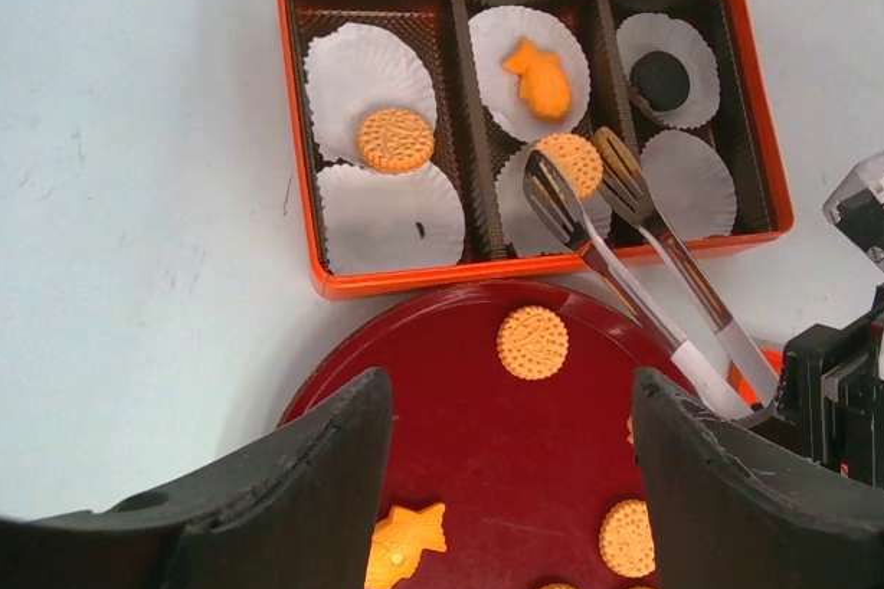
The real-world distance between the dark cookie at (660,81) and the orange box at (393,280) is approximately 263 millimetres.
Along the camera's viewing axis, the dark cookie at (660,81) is 462 millimetres out.
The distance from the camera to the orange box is 342 millimetres.
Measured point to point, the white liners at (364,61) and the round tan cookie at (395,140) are 63 millimetres apart.
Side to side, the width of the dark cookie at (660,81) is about 45 millimetres.
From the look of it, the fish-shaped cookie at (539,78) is 428 millimetres from the camera.
